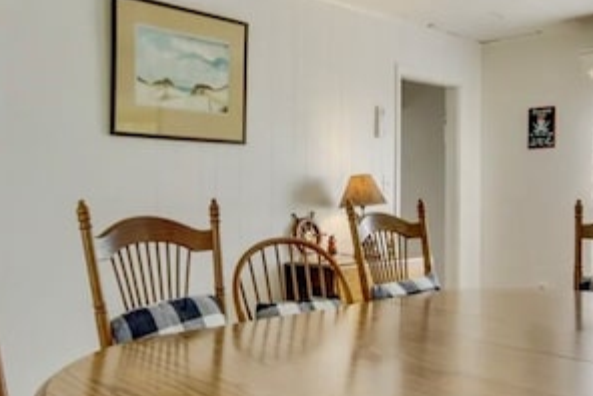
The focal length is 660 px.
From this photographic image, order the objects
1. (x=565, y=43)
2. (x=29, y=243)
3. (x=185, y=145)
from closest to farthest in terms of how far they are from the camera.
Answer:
(x=29, y=243), (x=185, y=145), (x=565, y=43)

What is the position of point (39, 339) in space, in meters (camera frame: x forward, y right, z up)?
(2.74, -1.08, -0.59)

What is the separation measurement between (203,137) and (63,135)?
73 centimetres

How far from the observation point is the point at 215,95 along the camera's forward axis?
11.0ft

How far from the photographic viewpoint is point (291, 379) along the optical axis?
1284 millimetres

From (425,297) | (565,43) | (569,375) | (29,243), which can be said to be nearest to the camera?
(569,375)

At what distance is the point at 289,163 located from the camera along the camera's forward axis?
3775 millimetres

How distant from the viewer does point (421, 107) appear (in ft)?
19.2

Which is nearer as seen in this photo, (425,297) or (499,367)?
(499,367)

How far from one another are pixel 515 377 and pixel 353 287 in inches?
90.7

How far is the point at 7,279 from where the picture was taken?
2.64 m

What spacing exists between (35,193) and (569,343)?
2103 millimetres

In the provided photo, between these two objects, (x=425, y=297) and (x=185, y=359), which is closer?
(x=185, y=359)

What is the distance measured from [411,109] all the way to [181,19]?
312cm

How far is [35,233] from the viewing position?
8.93 ft

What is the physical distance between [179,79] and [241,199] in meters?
0.72

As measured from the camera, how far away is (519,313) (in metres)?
2.03

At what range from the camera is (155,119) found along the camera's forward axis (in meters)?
3.11

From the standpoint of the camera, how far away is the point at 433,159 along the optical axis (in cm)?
569

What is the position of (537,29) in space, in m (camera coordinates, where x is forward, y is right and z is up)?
(4.79, 1.74, 1.22)

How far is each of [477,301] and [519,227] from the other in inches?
115

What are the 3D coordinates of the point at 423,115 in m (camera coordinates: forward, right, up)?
(5.83, 1.12, 0.73)

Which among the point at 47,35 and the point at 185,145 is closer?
the point at 47,35
